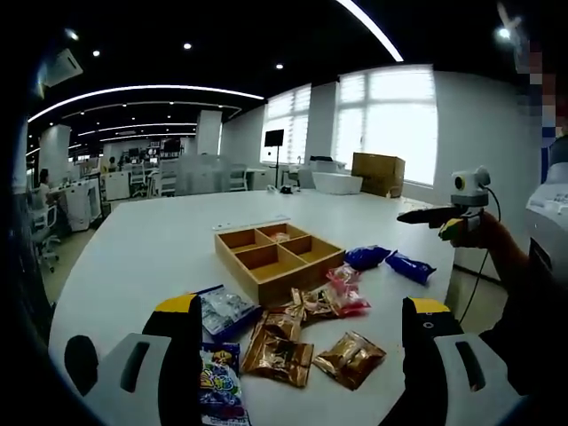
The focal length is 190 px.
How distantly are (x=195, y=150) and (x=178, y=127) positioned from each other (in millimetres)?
1431

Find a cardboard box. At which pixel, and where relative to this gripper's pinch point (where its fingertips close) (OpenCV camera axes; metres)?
(377, 172), offset (0.753, -0.440, 1.518)

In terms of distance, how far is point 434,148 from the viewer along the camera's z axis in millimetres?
1829

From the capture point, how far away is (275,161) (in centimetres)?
420.8

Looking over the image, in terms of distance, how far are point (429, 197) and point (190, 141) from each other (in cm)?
678.7

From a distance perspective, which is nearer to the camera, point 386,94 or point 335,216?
point 335,216

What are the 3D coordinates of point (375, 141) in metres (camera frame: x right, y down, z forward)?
(1.147, -1.071, 2.472)

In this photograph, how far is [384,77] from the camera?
2091 mm

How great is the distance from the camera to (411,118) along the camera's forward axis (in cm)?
198.0

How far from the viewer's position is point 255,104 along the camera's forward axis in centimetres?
463.6

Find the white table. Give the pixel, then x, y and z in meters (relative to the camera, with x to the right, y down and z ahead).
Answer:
[169,239], at (-0.360, 0.071, 0.425)

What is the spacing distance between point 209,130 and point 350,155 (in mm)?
4451

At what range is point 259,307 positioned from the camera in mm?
232

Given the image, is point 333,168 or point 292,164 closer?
point 333,168

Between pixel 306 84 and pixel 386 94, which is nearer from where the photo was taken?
pixel 386 94

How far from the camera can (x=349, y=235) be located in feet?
1.938

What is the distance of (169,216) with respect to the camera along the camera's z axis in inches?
23.87

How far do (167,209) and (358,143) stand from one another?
275.5 cm

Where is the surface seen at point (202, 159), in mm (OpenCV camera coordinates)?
(-746, -421, 1272)

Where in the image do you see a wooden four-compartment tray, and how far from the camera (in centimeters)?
(276, 258), 38.6 centimeters
